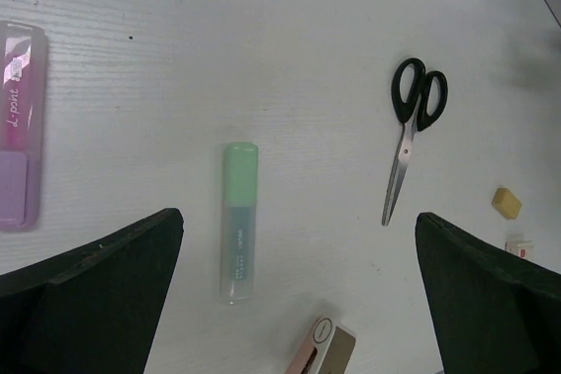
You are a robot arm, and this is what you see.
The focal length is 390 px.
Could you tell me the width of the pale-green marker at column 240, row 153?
~0.023 m
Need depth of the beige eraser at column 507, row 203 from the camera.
~0.422 m
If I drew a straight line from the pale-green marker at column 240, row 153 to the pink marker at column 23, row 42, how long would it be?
~0.142 m
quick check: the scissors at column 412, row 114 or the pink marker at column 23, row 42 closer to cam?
The pink marker
